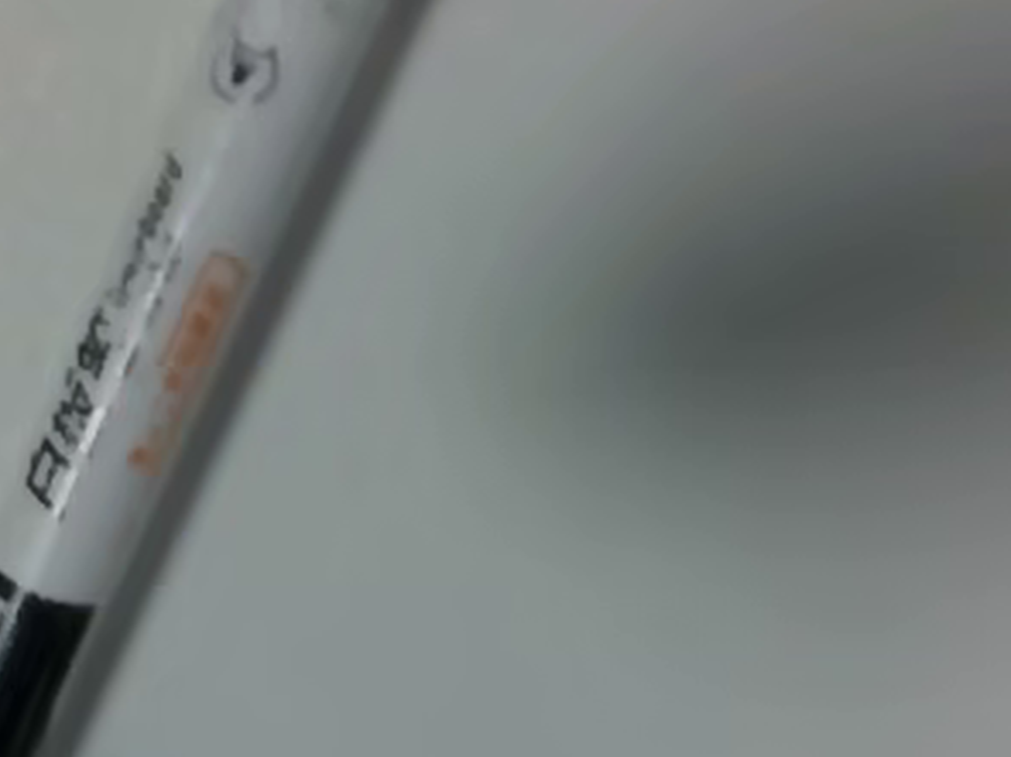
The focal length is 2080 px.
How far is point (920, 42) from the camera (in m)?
0.211
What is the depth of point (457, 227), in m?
0.218
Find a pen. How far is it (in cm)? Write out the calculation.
Location: (118, 447)
Edges: (41, 431), (167, 485)
Apparent span = √((167 − 41)² + (485 − 431)²) = 137 px
Physical span ≈ 1.4 cm
Depth = focal length × physical span / apparent span = 2080 × 1.4 / 137 = 21.3 cm
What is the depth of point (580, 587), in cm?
23.1
